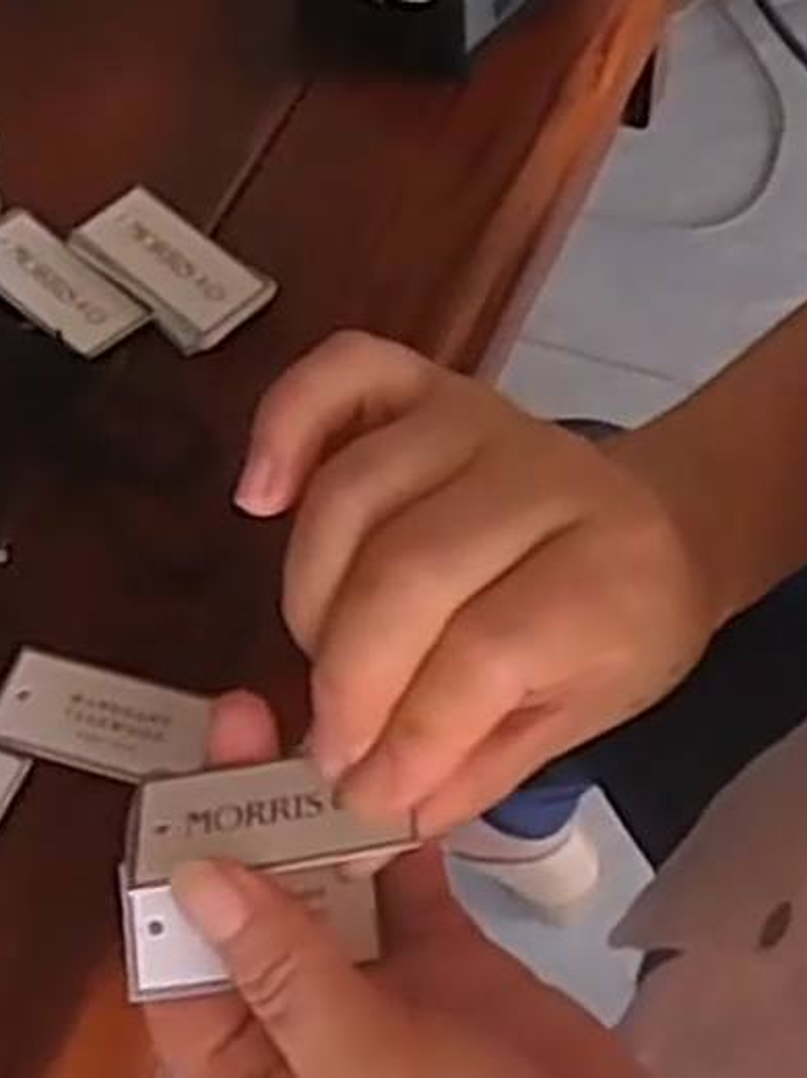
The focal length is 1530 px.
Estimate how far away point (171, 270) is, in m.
0.435
